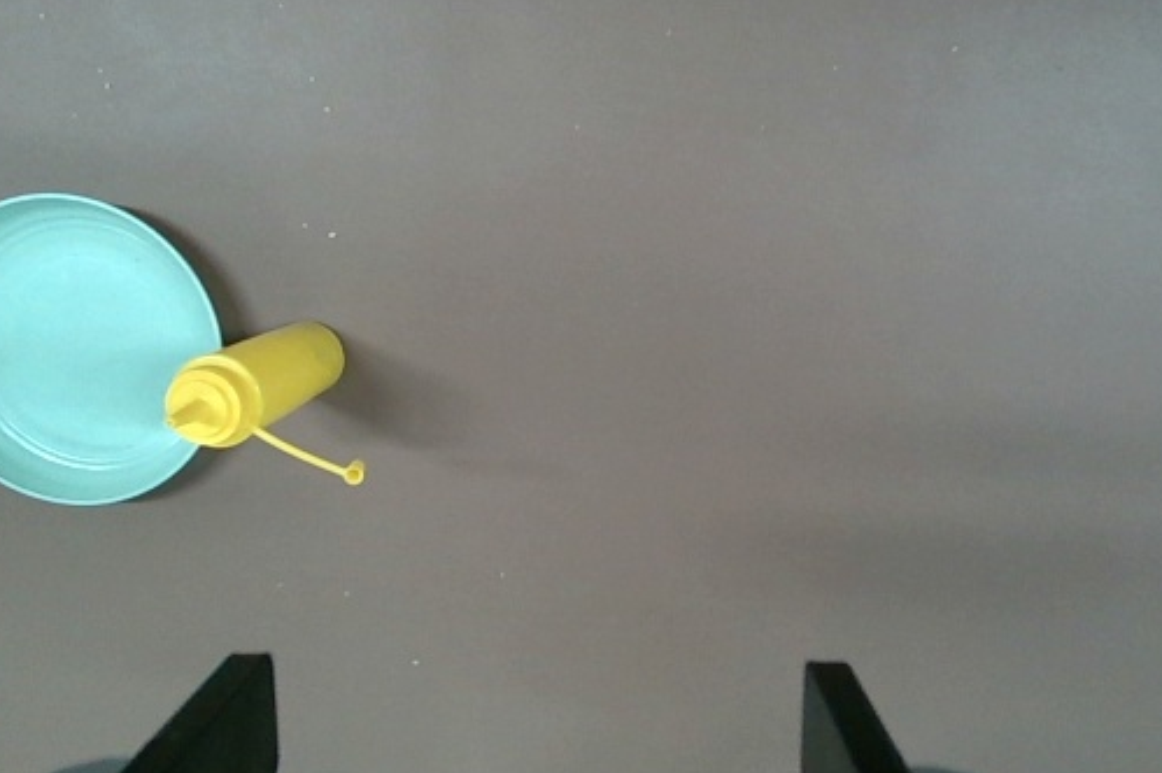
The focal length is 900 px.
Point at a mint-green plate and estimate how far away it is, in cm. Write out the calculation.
Pixel: (59, 315)
Edges: (25, 492), (96, 200)
Size in pixels = √((96 - 25)² + (492 - 200)²) = 301 px
Real size ≈ 19.7 cm
Distance from the camera = focal length · real size / size in pixels = 900 · 19.7 / 301 = 58.9 cm
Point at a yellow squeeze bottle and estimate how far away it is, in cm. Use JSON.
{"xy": [245, 385], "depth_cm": 44.7}
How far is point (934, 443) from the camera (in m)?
0.58
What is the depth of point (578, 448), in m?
0.59
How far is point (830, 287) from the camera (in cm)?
56.6
